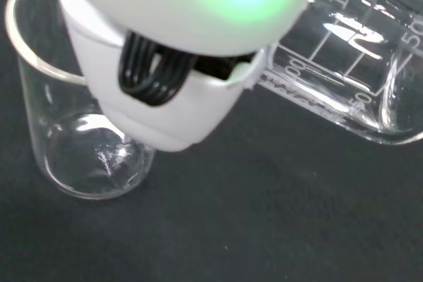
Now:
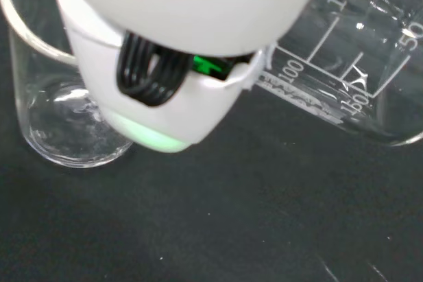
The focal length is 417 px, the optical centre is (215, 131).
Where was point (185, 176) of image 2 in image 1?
[200, 206]
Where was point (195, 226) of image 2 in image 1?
[211, 258]
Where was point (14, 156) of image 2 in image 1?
[29, 188]
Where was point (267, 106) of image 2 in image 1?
[284, 133]
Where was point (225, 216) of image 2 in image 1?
[242, 247]
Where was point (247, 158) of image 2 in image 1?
[264, 186]
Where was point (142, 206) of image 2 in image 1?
[156, 237]
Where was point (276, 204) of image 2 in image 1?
[297, 234]
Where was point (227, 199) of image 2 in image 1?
[245, 229]
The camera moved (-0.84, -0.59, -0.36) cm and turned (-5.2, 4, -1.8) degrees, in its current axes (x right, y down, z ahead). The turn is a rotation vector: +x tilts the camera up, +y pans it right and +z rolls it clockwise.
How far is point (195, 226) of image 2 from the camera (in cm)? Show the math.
Same point in image 1: (211, 258)
Lens distortion: small
Without the rotation = (211, 258) rotated by (5.2, -4, 1.8) degrees = (179, 217)
Parallax in x = 179 − 195 = -16 px
Pixels from centre = 179 − 215 = -36 px
Depth = (focal length × move right − pixels from centre × move ahead) / parallax = (417 × (-0.84) − (-36) × (-0.36)) / (-16) = (-350.28 − 12.96) / (-16) = -363.24 / (-16) = 22.7 cm
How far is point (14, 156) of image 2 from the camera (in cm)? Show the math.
Same point in image 1: (29, 188)
Lens distortion: small
Without the rotation = (29, 188) rotated by (5.2, -4, 1.8) degrees = (-7, 145)
Parallax in x = -7 − 14 = -21 px
Pixels from centre = -7 − 215 = -222 px
Depth = (focal length × move right − pixels from centre × move ahead) / parallax = (417 × (-0.84) − (-222) × (-0.36)) / (-21) = (-350.28 − 79.92) / (-21) = -430.2 / (-21) = 20.5 cm
